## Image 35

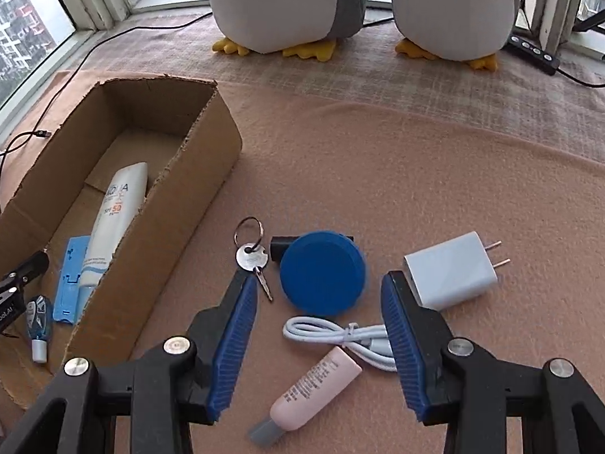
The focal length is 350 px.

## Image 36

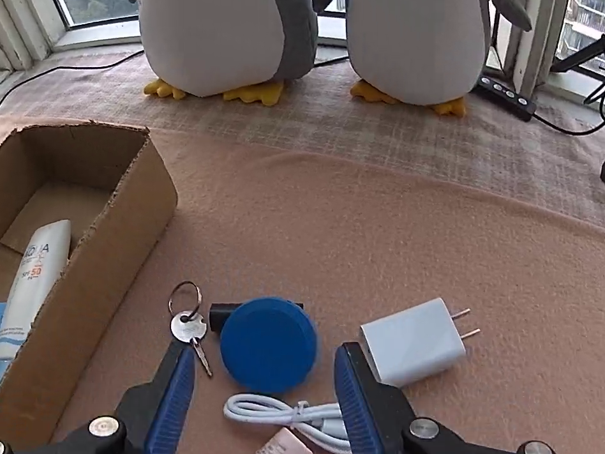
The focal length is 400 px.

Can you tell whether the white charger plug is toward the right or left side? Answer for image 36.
right
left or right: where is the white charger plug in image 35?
right
